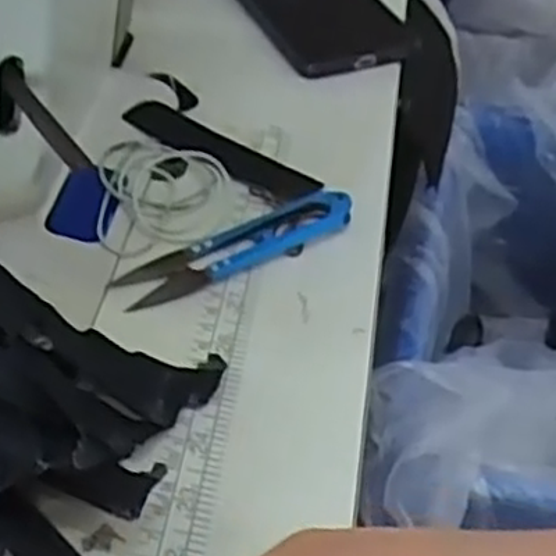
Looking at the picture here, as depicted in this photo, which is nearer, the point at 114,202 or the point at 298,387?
the point at 298,387

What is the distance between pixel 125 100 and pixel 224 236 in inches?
4.69

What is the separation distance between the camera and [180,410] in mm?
340

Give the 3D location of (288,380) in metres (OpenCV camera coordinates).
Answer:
(0.004, 0.041, 0.362)

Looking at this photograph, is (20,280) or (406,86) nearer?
(20,280)

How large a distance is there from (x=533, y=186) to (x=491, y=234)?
6.2 centimetres

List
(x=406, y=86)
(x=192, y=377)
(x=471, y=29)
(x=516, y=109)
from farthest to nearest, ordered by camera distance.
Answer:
(x=471, y=29) → (x=516, y=109) → (x=406, y=86) → (x=192, y=377)

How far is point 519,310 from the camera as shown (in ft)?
3.062

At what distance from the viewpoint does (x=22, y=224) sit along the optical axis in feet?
1.303

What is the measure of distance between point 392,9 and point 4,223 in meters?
0.297

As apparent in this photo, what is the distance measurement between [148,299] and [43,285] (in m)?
0.044

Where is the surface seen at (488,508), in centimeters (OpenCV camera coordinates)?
(12.1, 13.3, 53.5)

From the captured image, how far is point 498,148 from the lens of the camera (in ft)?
2.742

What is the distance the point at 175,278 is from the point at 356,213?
0.308ft

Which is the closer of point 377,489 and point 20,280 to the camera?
point 20,280

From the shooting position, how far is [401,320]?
63.4 centimetres

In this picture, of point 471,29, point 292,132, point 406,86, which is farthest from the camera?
point 471,29

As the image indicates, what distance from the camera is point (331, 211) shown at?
42.4 cm

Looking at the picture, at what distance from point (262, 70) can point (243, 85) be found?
0.80 inches

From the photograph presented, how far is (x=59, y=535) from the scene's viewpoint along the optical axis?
293 millimetres

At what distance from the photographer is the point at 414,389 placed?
52.8cm

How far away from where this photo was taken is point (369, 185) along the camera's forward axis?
17.80 inches

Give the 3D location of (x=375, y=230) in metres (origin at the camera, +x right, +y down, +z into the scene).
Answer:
(0.045, -0.022, 0.427)
